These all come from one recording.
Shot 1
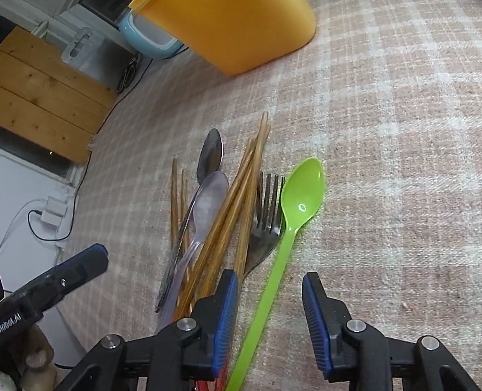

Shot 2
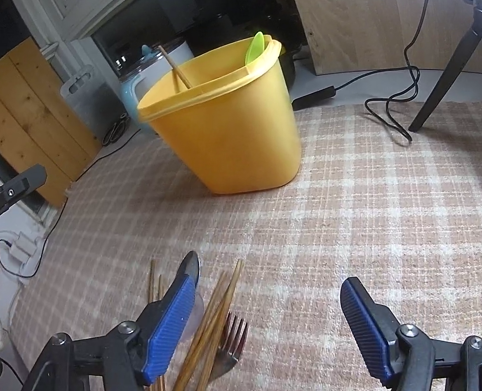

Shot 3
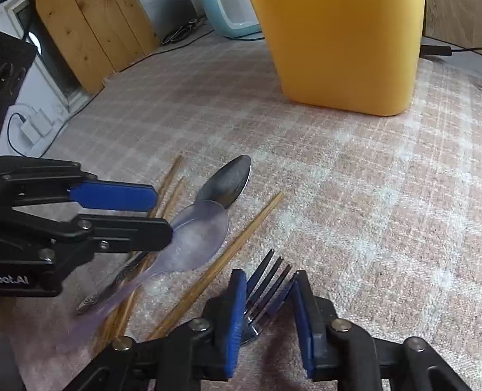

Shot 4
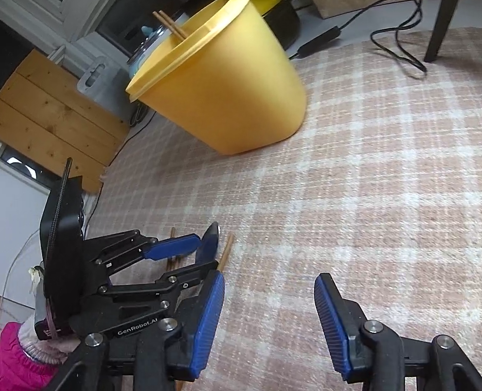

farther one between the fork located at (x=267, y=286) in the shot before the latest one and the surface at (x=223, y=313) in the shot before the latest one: The fork located at (x=267, y=286) in the shot before the latest one.
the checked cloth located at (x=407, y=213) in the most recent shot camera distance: 14.9 centimeters.
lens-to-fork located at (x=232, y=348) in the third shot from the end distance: 18.5 centimeters.
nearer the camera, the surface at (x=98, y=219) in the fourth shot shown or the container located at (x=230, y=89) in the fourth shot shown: The container located at (x=230, y=89) in the fourth shot shown.
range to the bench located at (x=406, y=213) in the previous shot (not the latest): 12.7 centimeters.
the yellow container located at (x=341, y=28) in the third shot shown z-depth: 13.4 centimeters.
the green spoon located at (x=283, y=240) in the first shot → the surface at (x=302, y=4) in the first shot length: 21.8 centimeters.
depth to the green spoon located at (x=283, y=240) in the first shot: 15.0 centimeters.
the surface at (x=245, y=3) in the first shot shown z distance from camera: 17.5 centimeters.
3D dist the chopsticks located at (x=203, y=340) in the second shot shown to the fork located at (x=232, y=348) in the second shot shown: 2.7 centimeters.
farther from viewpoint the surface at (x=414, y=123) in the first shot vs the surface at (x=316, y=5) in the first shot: The surface at (x=316, y=5) in the first shot.
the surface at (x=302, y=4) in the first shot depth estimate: 18.9 centimeters.
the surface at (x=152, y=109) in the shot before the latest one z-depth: 31.1 centimeters.
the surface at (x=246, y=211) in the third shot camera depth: 16.5 centimeters.
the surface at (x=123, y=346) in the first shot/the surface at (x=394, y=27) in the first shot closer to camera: The surface at (x=123, y=346) in the first shot.
